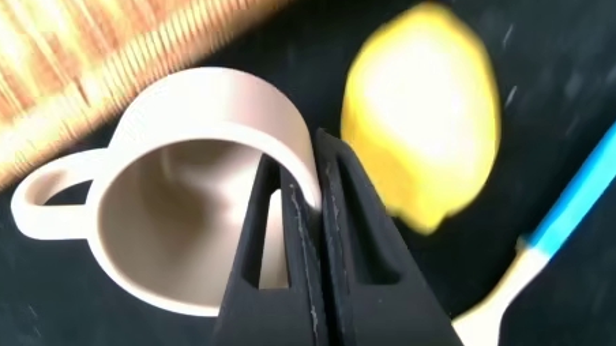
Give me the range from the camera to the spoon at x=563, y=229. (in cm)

around 22.4 cm

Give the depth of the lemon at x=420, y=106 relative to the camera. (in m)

around 0.171 m

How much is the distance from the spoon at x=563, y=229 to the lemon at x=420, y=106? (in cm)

around 11.0 cm

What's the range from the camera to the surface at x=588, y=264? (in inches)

around 9.6 in

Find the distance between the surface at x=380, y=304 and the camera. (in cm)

around 8.1 cm

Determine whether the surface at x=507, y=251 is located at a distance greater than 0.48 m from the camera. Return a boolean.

false

